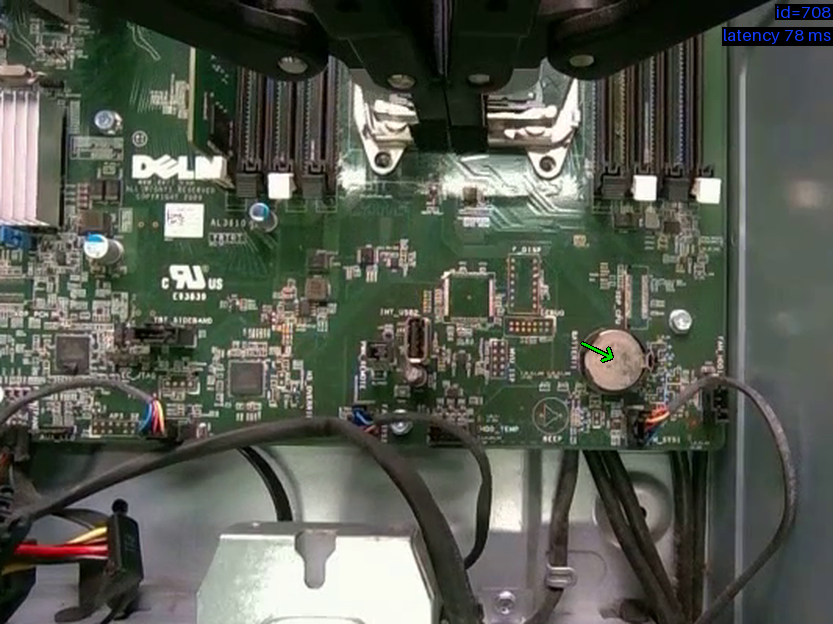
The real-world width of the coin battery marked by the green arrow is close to 2.2 cm.
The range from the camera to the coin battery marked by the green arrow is 20.4 cm.
